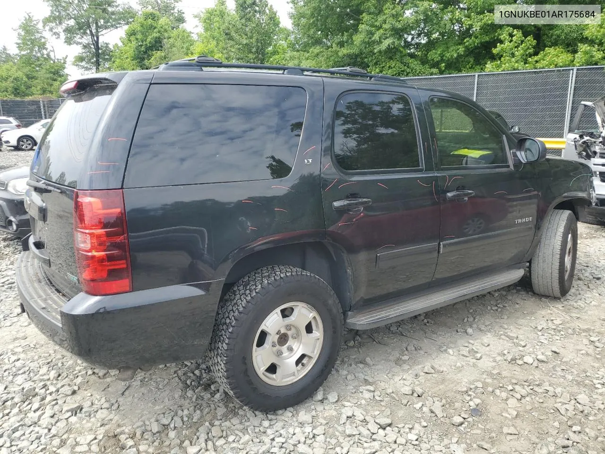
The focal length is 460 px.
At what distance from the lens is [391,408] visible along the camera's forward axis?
8.98 feet

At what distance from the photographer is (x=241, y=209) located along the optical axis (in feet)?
7.79

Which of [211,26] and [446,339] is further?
[211,26]

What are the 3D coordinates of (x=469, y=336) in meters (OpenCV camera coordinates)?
(1.33, 0.87, 3.63)

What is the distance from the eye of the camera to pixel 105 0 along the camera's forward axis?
54.3 m

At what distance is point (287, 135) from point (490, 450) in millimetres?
2018

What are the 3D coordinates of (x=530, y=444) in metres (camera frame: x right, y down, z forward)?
(1.22, 1.16, 2.44)

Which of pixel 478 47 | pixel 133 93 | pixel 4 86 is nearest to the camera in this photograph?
pixel 133 93

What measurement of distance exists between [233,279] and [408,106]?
171 cm

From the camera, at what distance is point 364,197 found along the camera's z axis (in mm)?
2822

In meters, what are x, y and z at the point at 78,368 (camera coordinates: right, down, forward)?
(-1.53, 0.97, 3.12)

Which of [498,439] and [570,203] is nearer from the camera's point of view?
[498,439]

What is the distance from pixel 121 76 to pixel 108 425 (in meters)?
1.90

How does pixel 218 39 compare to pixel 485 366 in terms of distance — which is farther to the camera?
pixel 218 39

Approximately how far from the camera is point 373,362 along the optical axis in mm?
3252

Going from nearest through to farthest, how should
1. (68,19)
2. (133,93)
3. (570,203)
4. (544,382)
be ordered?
(133,93) → (544,382) → (570,203) → (68,19)

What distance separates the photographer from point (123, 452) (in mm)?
2359

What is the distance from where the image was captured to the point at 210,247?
2.29 meters

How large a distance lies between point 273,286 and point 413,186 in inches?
48.2

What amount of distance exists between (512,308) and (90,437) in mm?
3525

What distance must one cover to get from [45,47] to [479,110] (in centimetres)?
6331

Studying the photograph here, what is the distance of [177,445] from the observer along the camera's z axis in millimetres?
2412

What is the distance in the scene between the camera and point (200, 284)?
2.29m
